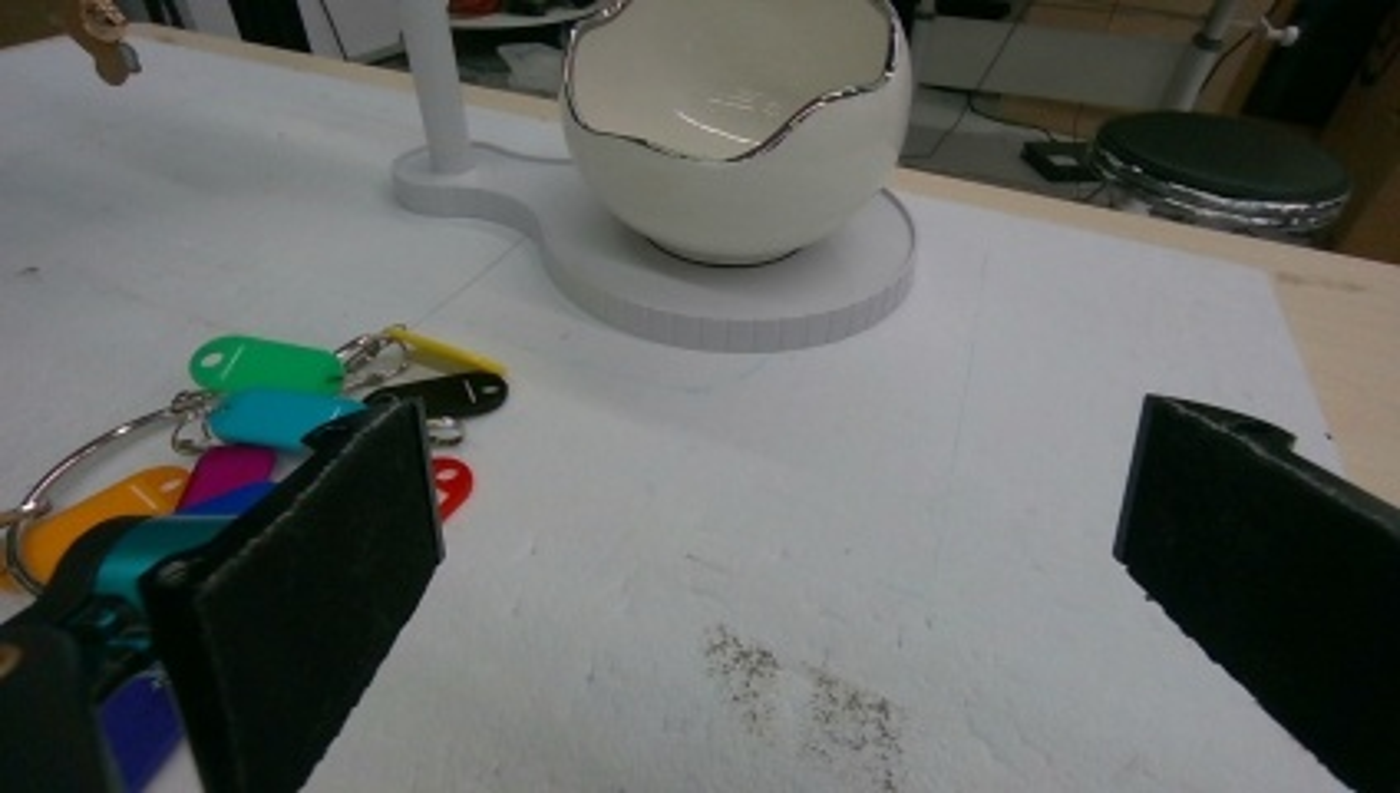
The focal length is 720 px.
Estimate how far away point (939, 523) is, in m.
0.211
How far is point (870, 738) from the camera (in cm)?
16.3
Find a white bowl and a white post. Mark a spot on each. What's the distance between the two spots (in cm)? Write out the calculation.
White bowl: at (737, 97), depth ≈ 31.8 cm
White post: at (434, 90), depth ≈ 32.7 cm
Offset across the image ≈ 13.8 cm
Depth offset = 32.7 - 31.8 = 0.9 cm
Distance = √(offset across the image² + depth offset²) = √(13.8² + 0.9²) = 13.8 cm
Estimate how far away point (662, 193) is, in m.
0.247
